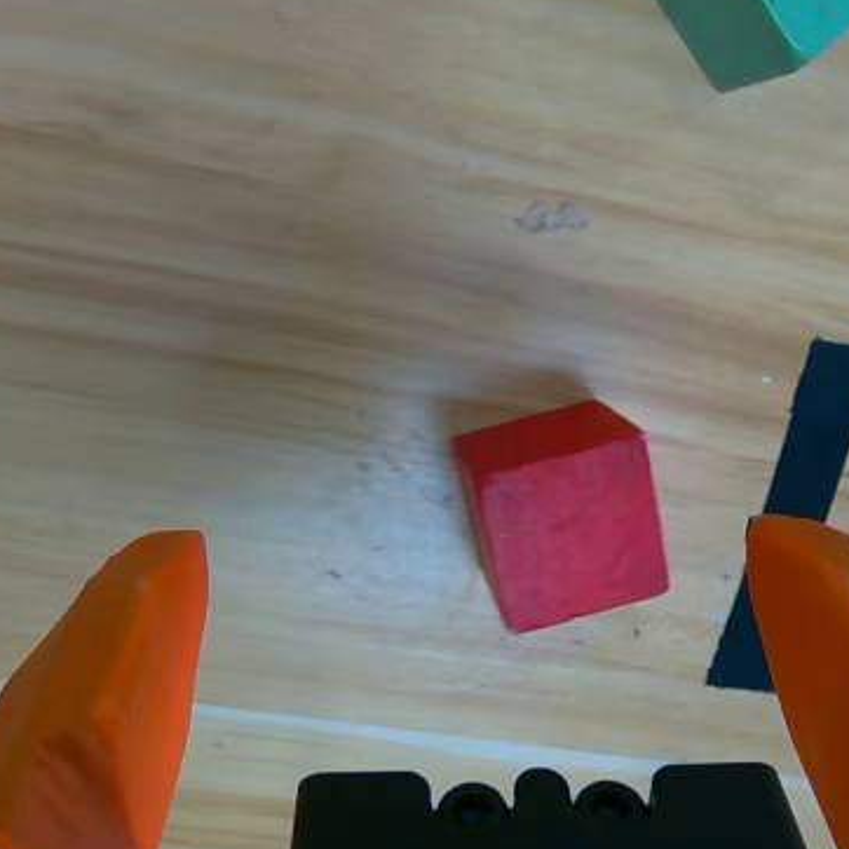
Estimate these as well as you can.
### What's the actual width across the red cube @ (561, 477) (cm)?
4.1cm.

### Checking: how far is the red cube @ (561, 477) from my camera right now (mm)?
204mm.

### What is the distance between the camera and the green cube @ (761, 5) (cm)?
18.2cm.

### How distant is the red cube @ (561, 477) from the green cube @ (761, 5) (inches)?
4.0in.

